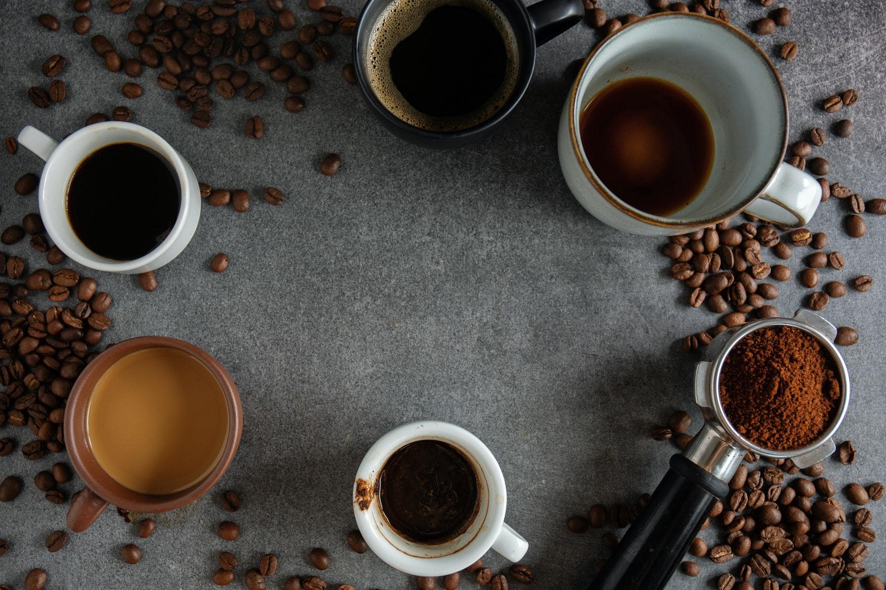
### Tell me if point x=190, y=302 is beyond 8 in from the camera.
Yes.

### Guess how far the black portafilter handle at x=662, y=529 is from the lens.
37.2 cm.

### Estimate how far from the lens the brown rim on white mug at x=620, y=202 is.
33.3 cm.

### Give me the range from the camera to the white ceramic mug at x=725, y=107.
37.1 cm.

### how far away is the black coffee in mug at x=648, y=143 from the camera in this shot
38.3 cm.

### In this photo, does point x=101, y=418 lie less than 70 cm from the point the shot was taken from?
Yes.

